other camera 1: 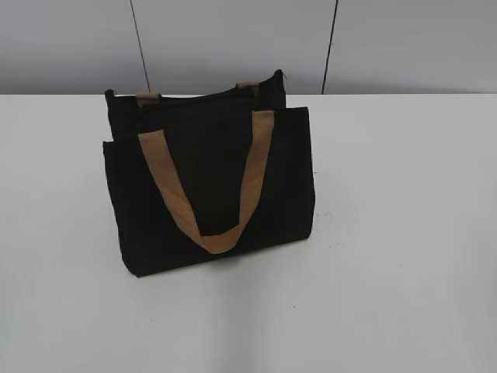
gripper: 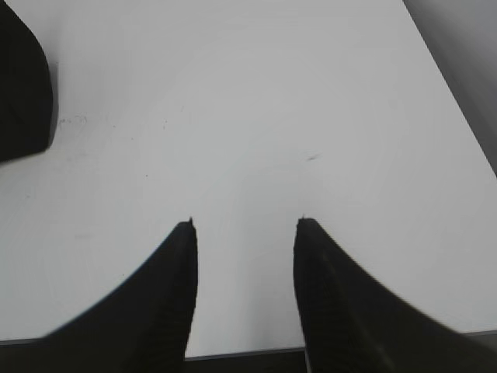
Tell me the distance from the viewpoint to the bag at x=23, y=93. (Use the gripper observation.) 38.9 cm
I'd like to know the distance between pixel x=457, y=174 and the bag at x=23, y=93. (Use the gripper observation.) 44.1 cm
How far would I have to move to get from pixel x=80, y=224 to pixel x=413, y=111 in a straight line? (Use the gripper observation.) 36.7 cm
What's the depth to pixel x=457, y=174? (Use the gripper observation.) 37.9 cm
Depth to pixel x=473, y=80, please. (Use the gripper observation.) 49.1 cm
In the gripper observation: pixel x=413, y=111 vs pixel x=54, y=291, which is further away pixel x=413, y=111
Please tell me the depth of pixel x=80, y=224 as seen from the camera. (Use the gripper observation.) 36.5 cm
